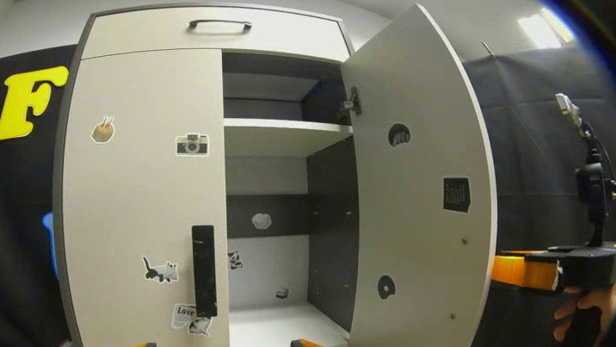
depth order the surface at x=67, y=299 vs the surface at x=239, y=30 - farther	surface at x=239, y=30
the surface at x=170, y=120 depth value (mm)	375
closer to camera (the surface at x=376, y=45 vs the surface at x=275, y=258)	surface at x=376, y=45
